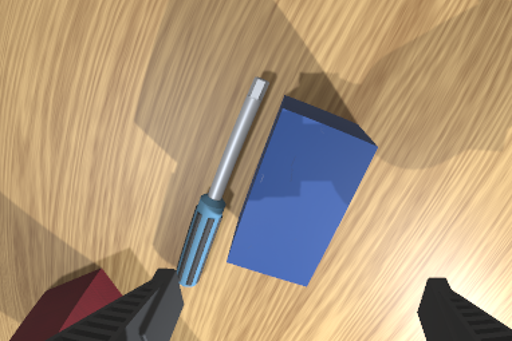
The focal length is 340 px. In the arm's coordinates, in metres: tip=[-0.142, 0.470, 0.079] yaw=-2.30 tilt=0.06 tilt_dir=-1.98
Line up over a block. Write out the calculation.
Block: pixel (299, 191)
Where the gripper would land: (297, 214)
Offset right in the image ≈ 0.000 m
Offset up in the image ≈ 0.011 m
Image right, in the arm's axes = (cos(yaw), sin(yaw)) = (cos(-2.30), sin(-2.30)) = (-0.666, -0.746)
Image up, in the arm's axes = (-sin(yaw), cos(yaw)) = (0.746, -0.666)
Move = offset right × image right + offset up × image up = 0.000 × (-0.666, -0.746) + 0.011 × (0.746, -0.666) = (0.008, -0.007) m
Target = tip + move = (-0.142, 0.470) + (0.008, -0.007) = (-0.134, 0.463) m
Distance to move = √(0.008² + (-0.007)²) = 0.011 m
Lined up before the move (within 0.02 m)? 0.011 < 0.02, so yes
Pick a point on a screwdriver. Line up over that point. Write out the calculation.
Screwdriver: pixel (213, 201)
Where the gripper would land: (297, 214)
Offset right in the image ≈ -0.045 m
Offset up in the image ≈ -0.009 m, ignoring height (the point only appears above the landing spot because of the viewpoint)
Image right, in the arm's axes = (cos(yaw), sin(yaw)) = (cos(-2.30), sin(-2.30)) = (-0.666, -0.746)
Image up, in the arm's axes = (-sin(yaw), cos(yaw)) = (0.746, -0.666)
Move = offset right × image right + offset up × image up = -0.045 × (-0.666, -0.746) + (-0.009) × (0.746, -0.666) = (0.023, 0.040) m
Target = tip + move = (-0.142, 0.470) + (0.023, 0.040) = (-0.119, 0.510) m
Distance to move = √(0.023² + 0.040²) = 0.046 m
Lined up before the move (within 0.02 m)? 0.046 ≥ 0.02, so no
